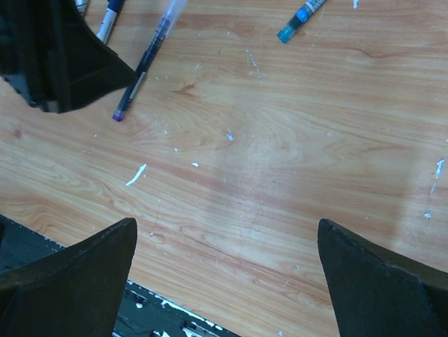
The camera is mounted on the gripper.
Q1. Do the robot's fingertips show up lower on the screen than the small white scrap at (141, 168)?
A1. yes

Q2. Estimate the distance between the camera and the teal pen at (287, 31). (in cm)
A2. about 23.6 centimeters

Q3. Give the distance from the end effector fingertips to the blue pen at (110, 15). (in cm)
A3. about 28.0 centimeters

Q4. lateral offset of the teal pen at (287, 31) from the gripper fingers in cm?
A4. right: 5.2 centimeters

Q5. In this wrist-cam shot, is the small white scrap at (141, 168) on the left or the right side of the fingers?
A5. left

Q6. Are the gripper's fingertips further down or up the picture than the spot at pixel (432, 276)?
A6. up

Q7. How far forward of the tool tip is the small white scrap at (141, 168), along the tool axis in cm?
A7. about 13.3 centimeters

